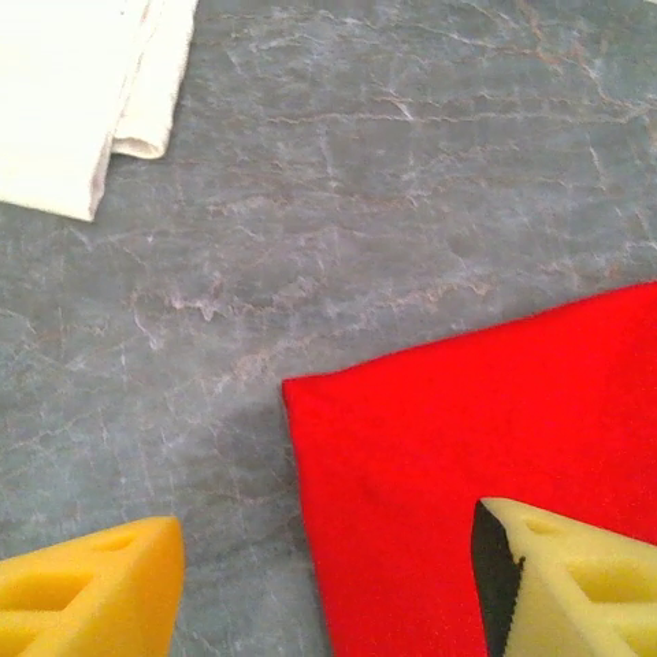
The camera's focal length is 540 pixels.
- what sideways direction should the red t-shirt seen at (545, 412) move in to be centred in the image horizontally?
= left
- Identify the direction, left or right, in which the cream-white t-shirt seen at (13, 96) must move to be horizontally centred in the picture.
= right
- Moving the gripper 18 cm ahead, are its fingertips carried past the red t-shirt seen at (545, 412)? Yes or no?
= yes
